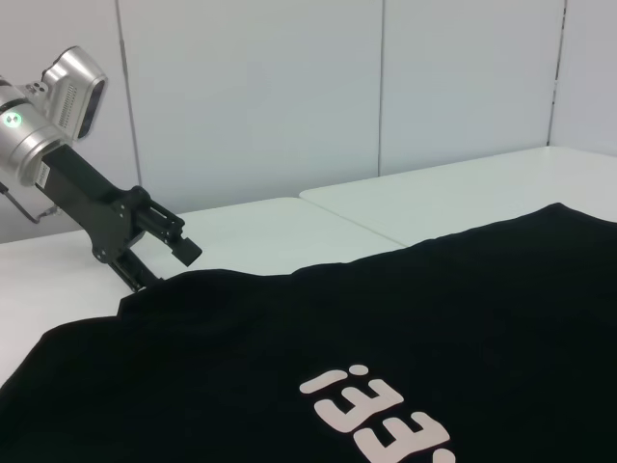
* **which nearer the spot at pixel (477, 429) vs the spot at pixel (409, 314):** the spot at pixel (477, 429)
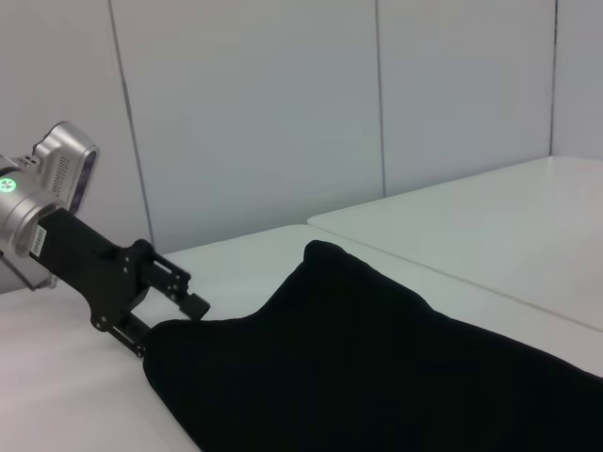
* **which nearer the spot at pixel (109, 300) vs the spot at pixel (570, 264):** the spot at pixel (109, 300)
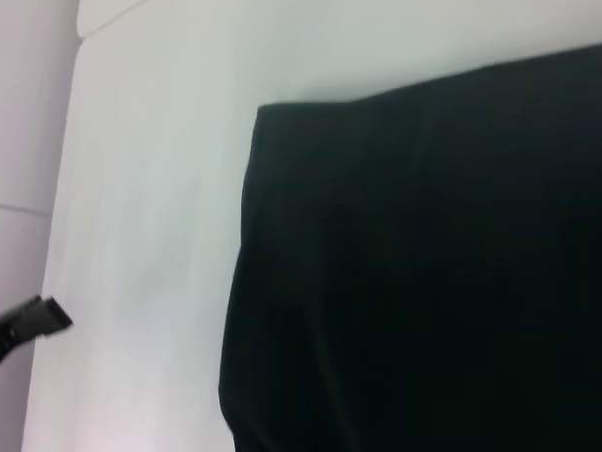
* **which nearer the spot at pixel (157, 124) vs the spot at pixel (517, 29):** the spot at pixel (517, 29)
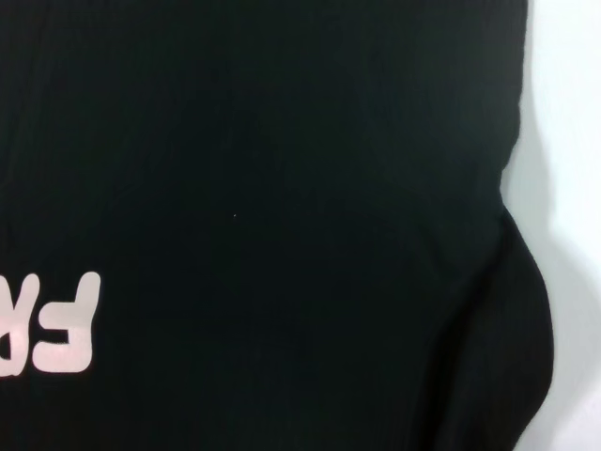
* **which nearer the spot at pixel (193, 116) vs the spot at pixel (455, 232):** the spot at pixel (455, 232)
